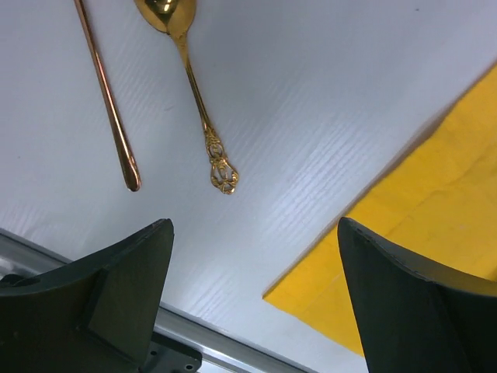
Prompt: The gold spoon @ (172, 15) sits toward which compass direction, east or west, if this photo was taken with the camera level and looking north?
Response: west

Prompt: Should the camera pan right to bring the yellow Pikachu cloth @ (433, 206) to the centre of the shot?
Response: yes

